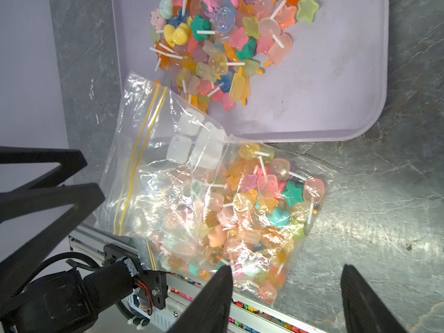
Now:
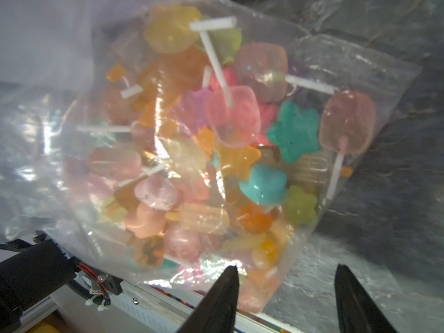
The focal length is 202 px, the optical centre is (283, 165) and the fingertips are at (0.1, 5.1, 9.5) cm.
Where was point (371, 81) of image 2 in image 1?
[322, 174]
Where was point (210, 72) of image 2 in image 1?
[257, 167]
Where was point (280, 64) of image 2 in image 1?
[287, 166]
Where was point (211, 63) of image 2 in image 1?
[261, 164]
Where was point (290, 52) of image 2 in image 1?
[292, 161]
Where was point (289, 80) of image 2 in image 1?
[289, 173]
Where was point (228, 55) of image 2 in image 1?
[266, 163]
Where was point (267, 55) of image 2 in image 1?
[282, 163]
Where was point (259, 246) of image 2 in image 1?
[275, 252]
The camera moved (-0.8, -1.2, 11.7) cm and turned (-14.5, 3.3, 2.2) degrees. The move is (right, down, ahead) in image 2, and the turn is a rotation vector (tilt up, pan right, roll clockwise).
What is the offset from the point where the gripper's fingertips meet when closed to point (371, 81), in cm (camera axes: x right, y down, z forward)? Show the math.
In image 1: (322, 174)
Lens distortion: small
Without the rotation = (322, 174) rotated by (14.5, -3.3, -2.2) degrees = (310, 121)
Parallax in x = 310 - 371 = -61 px
Pixels from centre = 310 - 283 = 27 px
Depth = (focal length * move right - pixels from centre * move ahead) / parallax = (202 * (-0.8) - 27 * 11.7) / (-61) = (-161.6 - 315.9) / (-61) = -477.5 / (-61) = 7.8 cm
Right of the camera ≈ 3.4 cm
Down from the camera ≈ -3.0 cm
Offset = (right, down, depth) - fingertips = (3.4, -3.0, 7.8) - (0.1, 5.1, 9.5) = (3.3, -8.1, -1.7) cm
If I closed now, would that point be between the fingertips? no
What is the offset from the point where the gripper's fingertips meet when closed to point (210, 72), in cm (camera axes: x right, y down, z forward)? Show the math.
In image 1: (257, 167)
Lens distortion: small, but non-square pixels can throw off triangulation
Estimated depth ≈ 8.1 cm
Right of the camera ≈ -2.9 cm
Down from the camera ≈ -3.5 cm
Offset = (right, down, depth) - fingertips = (-2.9, -3.5, 8.1) - (0.1, 5.1, 9.5) = (-3.0, -8.6, -1.4) cm
If I closed now, would that point be between the fingertips? no
